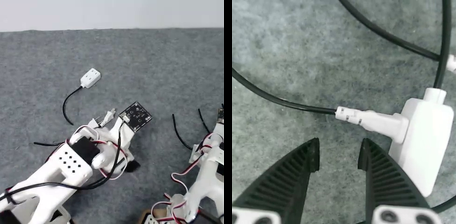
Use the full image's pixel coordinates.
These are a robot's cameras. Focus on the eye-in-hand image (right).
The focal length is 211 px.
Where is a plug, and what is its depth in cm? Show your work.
Pixel: (380, 122)
Opposite edges: (343, 106), (406, 131)
Span in the image = √((406 - 343)² + (131 - 106)²) = 68 px
Real span ≈ 3.7 cm
Distance from the camera = focal length · real span / span in the image = 211 · 3.7 / 68 = 11.5 cm
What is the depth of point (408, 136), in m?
0.11
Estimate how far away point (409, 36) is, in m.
0.12
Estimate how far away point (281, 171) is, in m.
0.10
